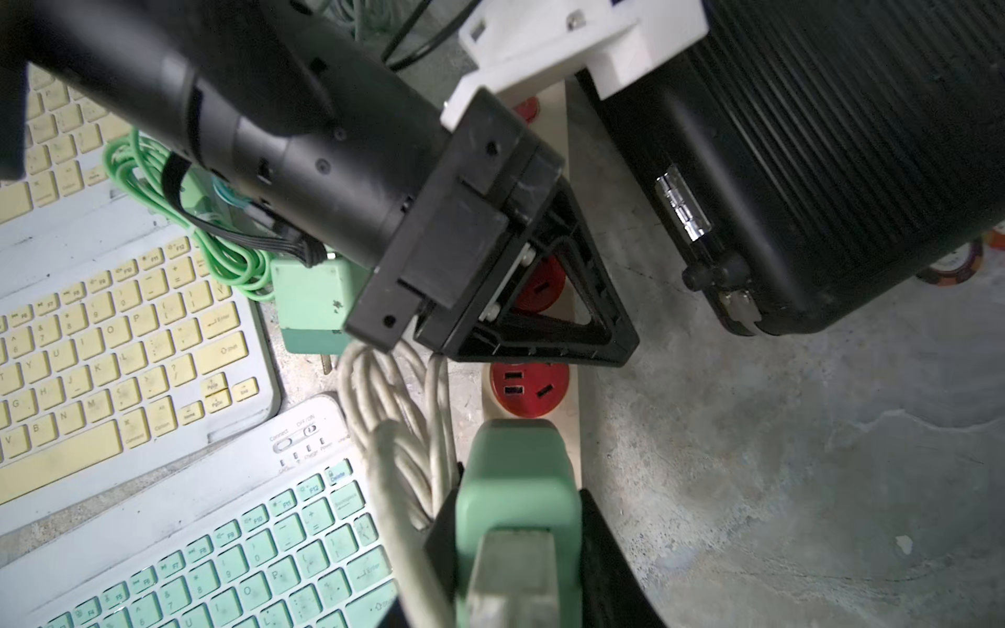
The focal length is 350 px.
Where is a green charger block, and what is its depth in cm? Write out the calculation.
Position in the image: (518, 491)
Edge pixels: (456, 523), (581, 523)
Span in pixels = 581 - 456 = 125 px
True span: about 2.5 cm
Depth = focal length * true span / span in pixels = 350 * 2.5 / 125 = 7.0 cm
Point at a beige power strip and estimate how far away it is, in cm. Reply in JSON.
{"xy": [567, 417], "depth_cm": 16.6}
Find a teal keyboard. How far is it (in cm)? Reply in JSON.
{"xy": [280, 561], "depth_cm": 18.6}
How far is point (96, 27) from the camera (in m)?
0.08
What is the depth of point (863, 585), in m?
0.18
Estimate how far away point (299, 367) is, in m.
0.20
